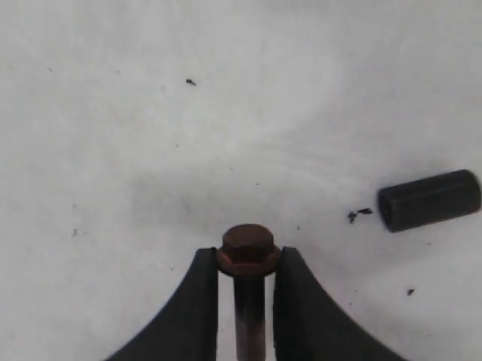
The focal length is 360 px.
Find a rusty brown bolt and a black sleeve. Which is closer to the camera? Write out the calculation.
Rusty brown bolt: pixel (248, 249), depth ≈ 10.1 cm
Black sleeve: pixel (429, 198), depth ≈ 15.1 cm
Compare the depths: 10.1 < 15.1
Answer: rusty brown bolt
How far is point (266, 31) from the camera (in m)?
0.150
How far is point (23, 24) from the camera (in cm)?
14.4
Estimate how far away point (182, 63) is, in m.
0.150
